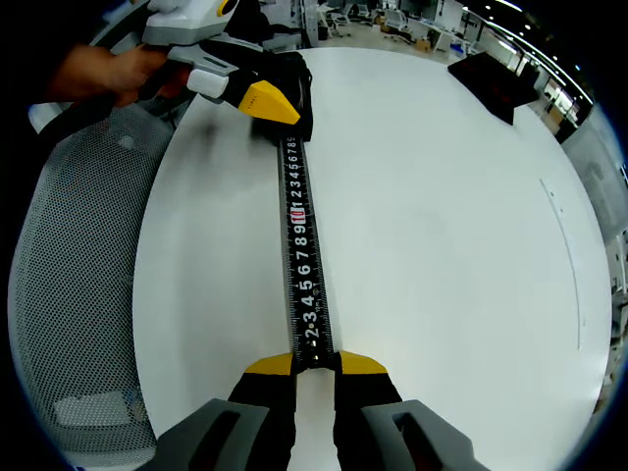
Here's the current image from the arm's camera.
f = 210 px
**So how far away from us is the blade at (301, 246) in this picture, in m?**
0.131m

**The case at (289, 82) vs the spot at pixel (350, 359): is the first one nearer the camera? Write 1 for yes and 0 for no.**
0

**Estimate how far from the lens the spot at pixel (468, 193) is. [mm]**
163mm

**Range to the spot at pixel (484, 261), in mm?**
141mm

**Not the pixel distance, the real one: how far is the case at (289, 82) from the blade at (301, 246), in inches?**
5.8in

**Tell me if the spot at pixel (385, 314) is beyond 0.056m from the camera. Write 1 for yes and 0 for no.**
1

